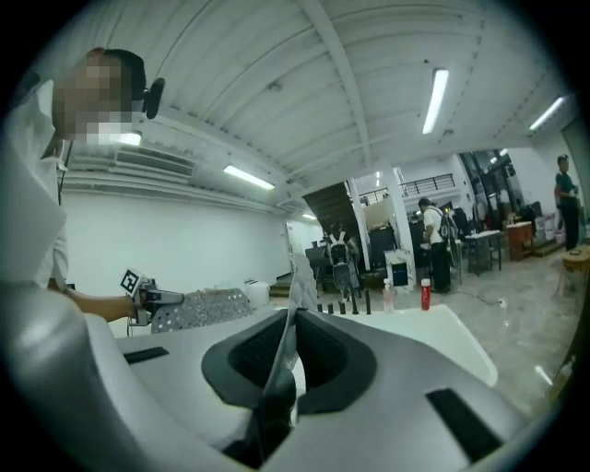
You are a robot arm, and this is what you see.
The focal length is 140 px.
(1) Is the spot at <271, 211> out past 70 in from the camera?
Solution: Yes.
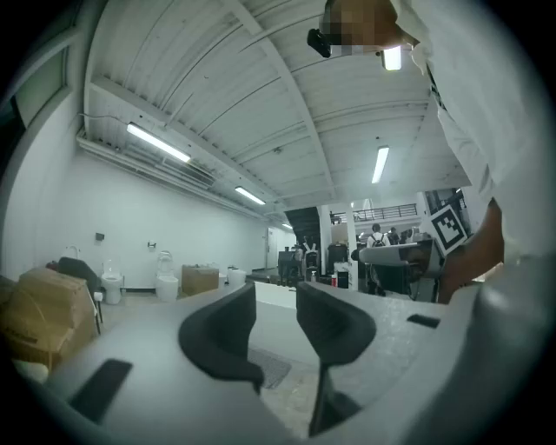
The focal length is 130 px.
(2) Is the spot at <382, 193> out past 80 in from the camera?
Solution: Yes.
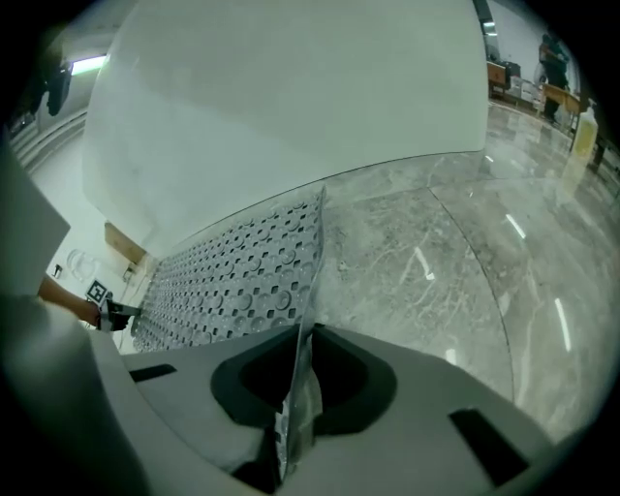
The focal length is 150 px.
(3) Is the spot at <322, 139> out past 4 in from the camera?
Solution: Yes.
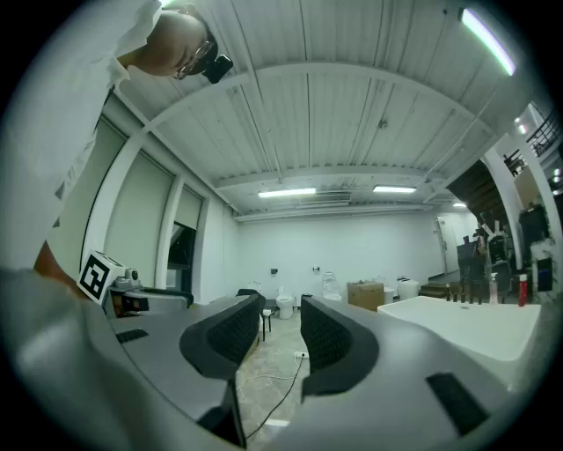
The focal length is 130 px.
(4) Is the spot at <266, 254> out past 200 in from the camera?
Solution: No.
